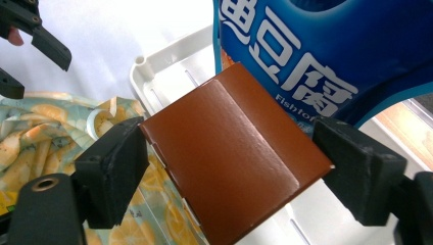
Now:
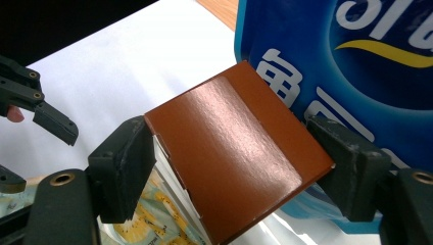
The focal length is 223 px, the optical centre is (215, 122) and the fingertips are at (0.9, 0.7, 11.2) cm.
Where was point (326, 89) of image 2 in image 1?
[272, 7]
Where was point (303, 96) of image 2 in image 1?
[257, 18]
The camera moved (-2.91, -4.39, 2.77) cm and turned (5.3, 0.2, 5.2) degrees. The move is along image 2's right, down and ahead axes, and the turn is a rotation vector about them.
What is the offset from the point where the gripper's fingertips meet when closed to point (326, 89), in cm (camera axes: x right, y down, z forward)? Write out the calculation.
In image 1: (272, 7)
Lens distortion: small
Without the rotation = (272, 7) rotated by (-5.3, -0.2, -5.2) degrees = (259, 28)
Shift in x = 259 - 326 = -67 px
Pixels from centre = 259 - 215 = 44 px
Depth = (focal length × move right - pixels from centre × move ahead) / shift = (223 × (-2.91) - 44 × 2.77) / (-67) = (-648.93 - 121.88) / (-67) = -770.81 / (-67) = 11.5 cm
Right of the camera = (x - centre x) × depth / focal length = (326 - 215) × 11.5 / 223 = 5.7 cm
Down from the camera = (y - centre y) × depth / focal length = (89 - 122) × 11.5 / 223 = -1.7 cm
Offset = (right, down, depth) - fingertips = (5.7, -1.7, 11.5) - (0.9, 0.7, 11.2) = (4.8, -2.4, 0.3) cm
Between the fingers? no
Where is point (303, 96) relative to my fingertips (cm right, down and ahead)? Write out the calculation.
In image 1: (257, 18)
Lens distortion: small
Without the rotation = (257, 18) rotated by (-5.3, -0.2, -5.2) degrees = (246, 39)
Shift in x = 246 - 303 = -57 px
Pixels from centre = 246 - 215 = 31 px
Depth = (focal length × move right - pixels from centre × move ahead) / shift = (223 × (-2.91) - 31 × 2.77) / (-57) = (-648.93 - 85.87) / (-57) = -734.8 / (-57) = 12.9 cm
Right of the camera = (x - centre x) × depth / focal length = (303 - 215) × 12.9 / 223 = 5.1 cm
Down from the camera = (y - centre y) × depth / focal length = (96 - 122) × 12.9 / 223 = -1.5 cm
Offset = (right, down, depth) - fingertips = (5.1, -1.5, 12.9) - (0.9, 0.7, 11.2) = (4.2, -2.2, 1.7) cm
Between the fingers? no
